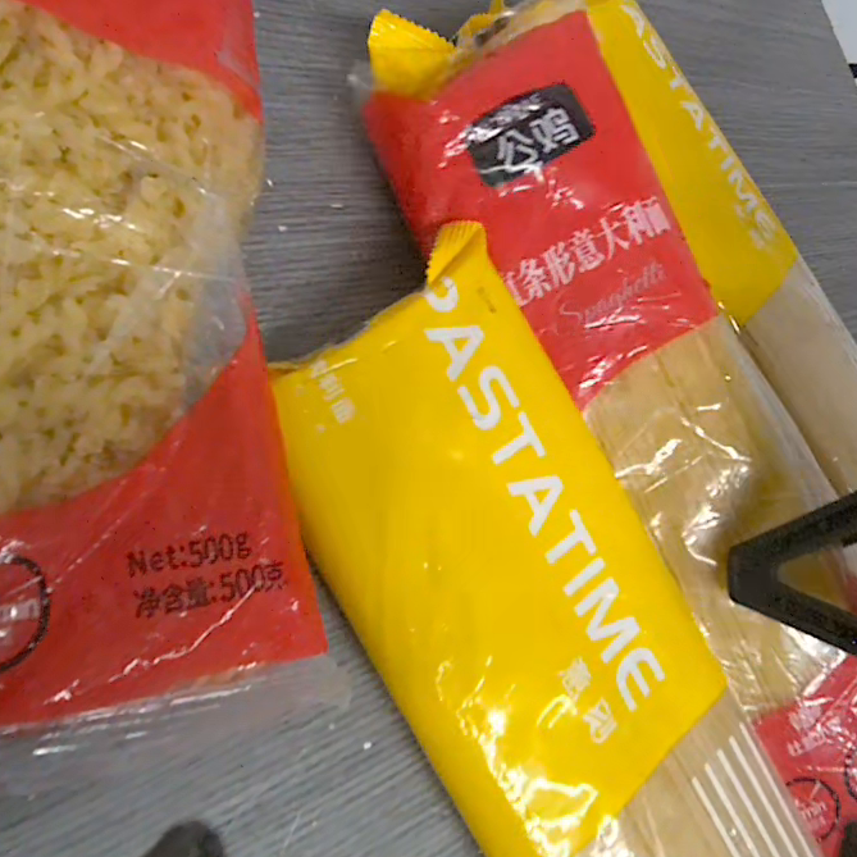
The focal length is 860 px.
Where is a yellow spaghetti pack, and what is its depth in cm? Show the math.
Pixel: (497, 574)
Edges: (461, 811), (721, 668)
Apparent size = √((721 − 461)² + (811 − 668)²) = 297 px
Physical size ≈ 8.6 cm
Distance = focal length × physical size / apparent size = 860 × 8.6 / 297 = 24.9 cm
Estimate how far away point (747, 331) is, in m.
0.353
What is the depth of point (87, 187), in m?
0.188
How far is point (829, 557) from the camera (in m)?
0.284
